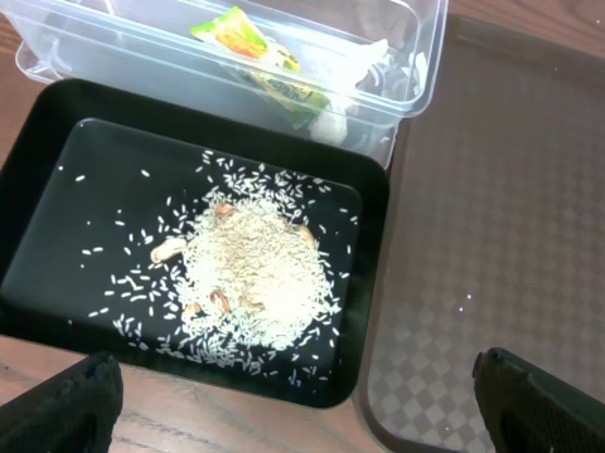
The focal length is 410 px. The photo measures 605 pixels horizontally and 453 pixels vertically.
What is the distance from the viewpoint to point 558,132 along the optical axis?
0.406m

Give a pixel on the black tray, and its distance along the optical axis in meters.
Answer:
[28,239], 0.301 meters

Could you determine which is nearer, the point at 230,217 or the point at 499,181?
the point at 230,217

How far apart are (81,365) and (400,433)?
28.0 centimetres

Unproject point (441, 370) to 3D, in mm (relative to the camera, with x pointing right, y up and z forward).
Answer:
(109, -113, 320)

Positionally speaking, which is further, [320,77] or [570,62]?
[570,62]

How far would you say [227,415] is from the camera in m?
0.291

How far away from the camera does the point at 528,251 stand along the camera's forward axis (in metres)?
0.362

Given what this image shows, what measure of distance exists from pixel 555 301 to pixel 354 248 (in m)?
0.180

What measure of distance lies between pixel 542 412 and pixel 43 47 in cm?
37.5

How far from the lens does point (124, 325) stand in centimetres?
29.4

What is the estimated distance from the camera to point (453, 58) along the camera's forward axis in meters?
0.414

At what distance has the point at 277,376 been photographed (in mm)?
301

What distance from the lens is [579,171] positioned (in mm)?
396

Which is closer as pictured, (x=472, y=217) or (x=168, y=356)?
(x=168, y=356)

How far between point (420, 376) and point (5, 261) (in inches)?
12.64

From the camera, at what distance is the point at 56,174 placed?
31.8 centimetres

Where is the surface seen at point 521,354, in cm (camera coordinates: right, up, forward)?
(17.8, -10.4, 33.3)
